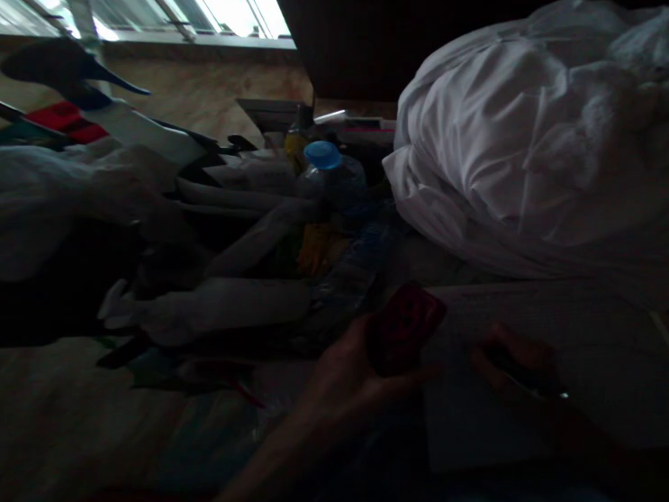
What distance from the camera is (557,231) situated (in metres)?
0.17

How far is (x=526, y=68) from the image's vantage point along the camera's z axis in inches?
6.42

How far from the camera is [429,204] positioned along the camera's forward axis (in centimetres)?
29.3

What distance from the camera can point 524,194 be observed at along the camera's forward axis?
0.544 feet

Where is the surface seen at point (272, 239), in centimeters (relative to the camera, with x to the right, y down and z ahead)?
(-7.3, -2.1, 41.8)

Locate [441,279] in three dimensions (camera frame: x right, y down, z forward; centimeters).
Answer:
(15.2, 5.7, 39.3)

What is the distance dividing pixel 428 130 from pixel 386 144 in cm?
18.1

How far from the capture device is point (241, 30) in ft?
16.55

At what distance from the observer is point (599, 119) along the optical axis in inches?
4.90

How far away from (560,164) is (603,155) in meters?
0.03

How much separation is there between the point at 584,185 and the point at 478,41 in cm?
24.8

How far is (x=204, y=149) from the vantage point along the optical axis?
0.46 m

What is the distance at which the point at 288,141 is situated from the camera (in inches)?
15.05

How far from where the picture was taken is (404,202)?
317 mm

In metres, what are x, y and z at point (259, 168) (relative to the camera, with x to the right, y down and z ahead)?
(-0.091, -0.145, 0.408)

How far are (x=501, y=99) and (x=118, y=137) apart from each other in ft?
1.47

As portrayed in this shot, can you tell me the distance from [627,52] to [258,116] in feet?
1.47
